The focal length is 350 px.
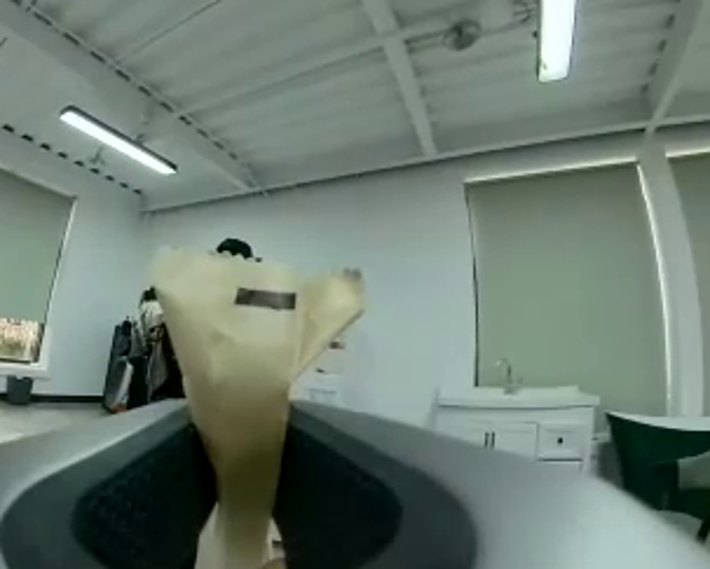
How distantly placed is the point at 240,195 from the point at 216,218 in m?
0.399

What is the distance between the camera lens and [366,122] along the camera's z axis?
2.789m

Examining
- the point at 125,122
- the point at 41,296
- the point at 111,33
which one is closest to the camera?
the point at 111,33

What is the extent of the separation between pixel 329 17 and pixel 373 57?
1.452 ft

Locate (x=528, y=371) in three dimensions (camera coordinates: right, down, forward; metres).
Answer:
(1.345, 0.676, 2.786)

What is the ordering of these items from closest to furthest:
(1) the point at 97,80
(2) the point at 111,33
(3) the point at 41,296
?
(2) the point at 111,33 < (1) the point at 97,80 < (3) the point at 41,296

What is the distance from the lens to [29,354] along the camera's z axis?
293.0 centimetres

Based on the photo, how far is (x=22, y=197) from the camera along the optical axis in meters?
2.660

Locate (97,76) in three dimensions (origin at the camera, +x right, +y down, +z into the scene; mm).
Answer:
(-1675, -1403, 1681)

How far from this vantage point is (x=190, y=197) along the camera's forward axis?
12.462ft

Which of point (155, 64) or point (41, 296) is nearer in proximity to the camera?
point (155, 64)

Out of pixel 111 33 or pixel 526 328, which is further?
pixel 526 328

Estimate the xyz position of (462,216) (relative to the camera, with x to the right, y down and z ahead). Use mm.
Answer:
(929, -555, 3063)

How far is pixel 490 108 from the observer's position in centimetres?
263.6

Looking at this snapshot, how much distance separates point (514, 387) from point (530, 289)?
0.759m

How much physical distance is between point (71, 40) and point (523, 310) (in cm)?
383.1

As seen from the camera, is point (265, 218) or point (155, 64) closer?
point (155, 64)

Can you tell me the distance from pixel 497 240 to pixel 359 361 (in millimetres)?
1515

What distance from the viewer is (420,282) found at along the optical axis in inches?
120.60

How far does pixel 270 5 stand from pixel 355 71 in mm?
764

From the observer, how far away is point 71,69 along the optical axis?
1.491 m

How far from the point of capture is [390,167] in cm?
331.3

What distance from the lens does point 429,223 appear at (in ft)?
10.262
